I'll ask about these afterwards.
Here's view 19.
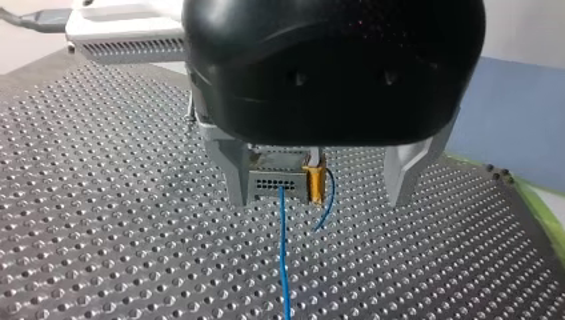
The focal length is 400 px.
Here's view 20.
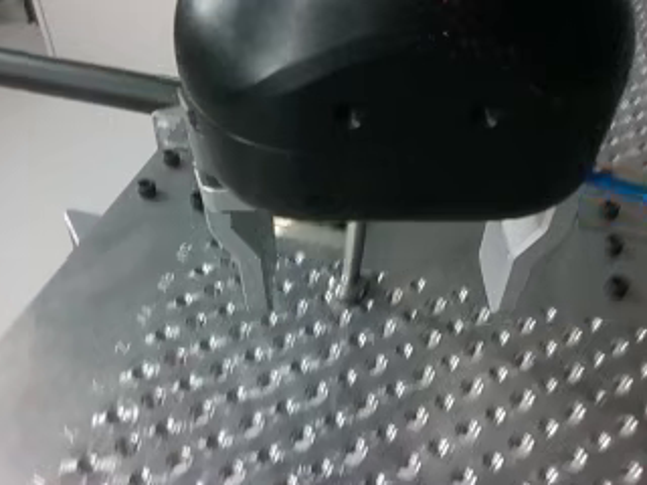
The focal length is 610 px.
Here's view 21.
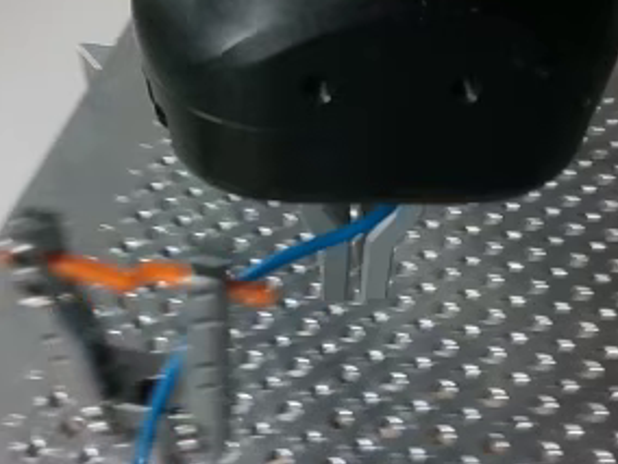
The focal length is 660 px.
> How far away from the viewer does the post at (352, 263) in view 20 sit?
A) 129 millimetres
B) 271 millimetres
B
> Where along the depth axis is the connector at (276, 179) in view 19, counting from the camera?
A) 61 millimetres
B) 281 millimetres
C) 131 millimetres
B
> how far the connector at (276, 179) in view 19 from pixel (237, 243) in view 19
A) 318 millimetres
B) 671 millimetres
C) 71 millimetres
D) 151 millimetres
D
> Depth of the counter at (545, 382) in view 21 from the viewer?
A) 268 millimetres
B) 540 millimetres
A
